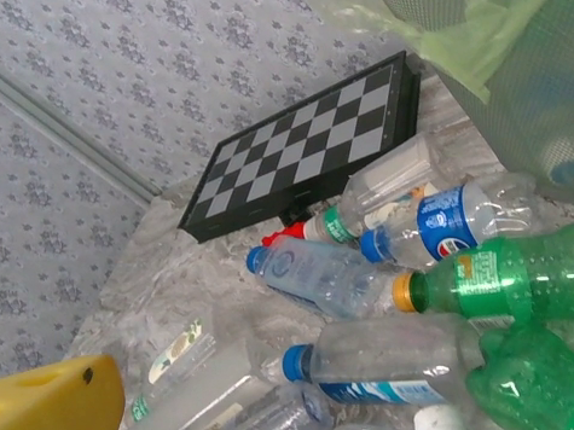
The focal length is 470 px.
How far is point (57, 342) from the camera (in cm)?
77.0
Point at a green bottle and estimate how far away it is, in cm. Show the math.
Pixel: (566, 274)
Edge pixels: (513, 238), (515, 320)
Span in pixels = sqrt((515 - 513)^2 + (320 - 238)^2) = 82 px
Physical span: about 5.2 cm
Distance from the camera = focal length * physical span / span in pixels = 470 * 5.2 / 82 = 29.8 cm
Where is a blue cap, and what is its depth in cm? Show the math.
Pixel: (296, 355)
Edge pixels: (295, 381), (298, 345)
Span in pixels = sqrt((298 - 295)^2 + (381 - 345)^2) = 36 px
Physical span: about 2.8 cm
Distance from the camera = focal length * physical span / span in pixels = 470 * 2.8 / 36 = 36.6 cm
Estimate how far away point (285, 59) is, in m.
0.678
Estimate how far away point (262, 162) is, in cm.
64.3
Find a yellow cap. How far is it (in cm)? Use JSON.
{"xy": [401, 286], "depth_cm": 35.8}
